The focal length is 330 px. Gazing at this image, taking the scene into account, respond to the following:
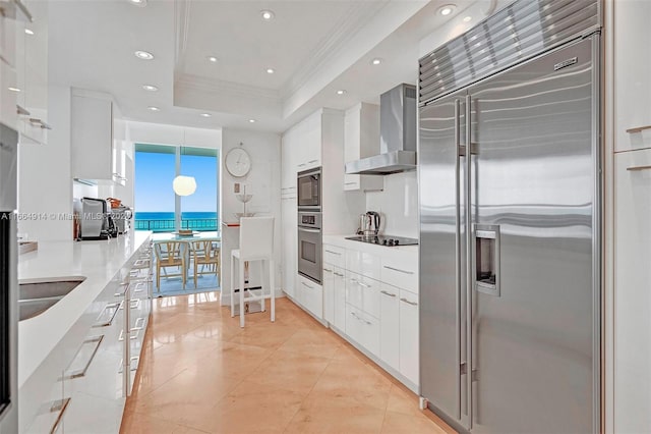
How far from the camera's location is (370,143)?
3549 mm

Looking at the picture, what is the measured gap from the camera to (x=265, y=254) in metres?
3.80

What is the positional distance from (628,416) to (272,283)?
3.09m

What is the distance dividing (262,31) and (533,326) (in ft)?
8.95

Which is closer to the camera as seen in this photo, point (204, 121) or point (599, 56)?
point (599, 56)

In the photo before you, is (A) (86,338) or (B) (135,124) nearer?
(A) (86,338)

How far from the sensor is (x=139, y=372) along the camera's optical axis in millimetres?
2562

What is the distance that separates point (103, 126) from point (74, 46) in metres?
0.98

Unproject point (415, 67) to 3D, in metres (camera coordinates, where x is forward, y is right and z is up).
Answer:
(2.62, 0.71, 1.18)

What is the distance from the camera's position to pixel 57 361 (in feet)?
2.46

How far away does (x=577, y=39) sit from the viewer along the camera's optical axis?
4.24ft

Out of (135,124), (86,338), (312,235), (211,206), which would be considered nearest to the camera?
(86,338)

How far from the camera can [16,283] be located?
59 cm

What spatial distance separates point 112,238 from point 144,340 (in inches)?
40.5

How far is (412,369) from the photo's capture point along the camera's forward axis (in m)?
2.24

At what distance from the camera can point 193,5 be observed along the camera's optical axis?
93.0 inches

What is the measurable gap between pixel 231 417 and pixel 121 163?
287 centimetres

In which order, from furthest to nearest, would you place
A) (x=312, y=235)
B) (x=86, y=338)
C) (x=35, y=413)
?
(x=312, y=235) → (x=86, y=338) → (x=35, y=413)

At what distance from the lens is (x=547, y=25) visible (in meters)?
1.39

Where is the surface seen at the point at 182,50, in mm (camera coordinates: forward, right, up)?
(2996, -1288, 1499)

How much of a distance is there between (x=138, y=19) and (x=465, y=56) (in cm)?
184

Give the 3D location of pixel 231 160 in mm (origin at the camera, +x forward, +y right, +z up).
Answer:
(4535, -1284, 770)

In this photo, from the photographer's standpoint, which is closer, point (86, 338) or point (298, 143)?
point (86, 338)
